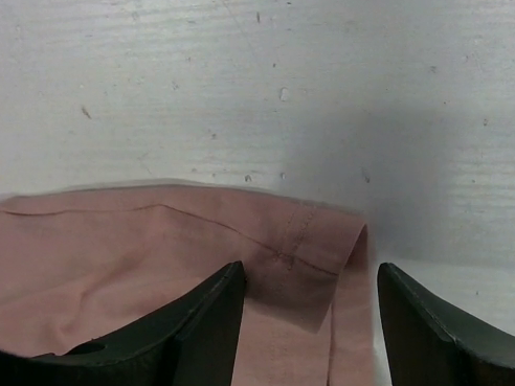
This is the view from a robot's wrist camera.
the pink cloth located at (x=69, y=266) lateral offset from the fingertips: left: 108 millimetres
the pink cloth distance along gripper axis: 20 millimetres
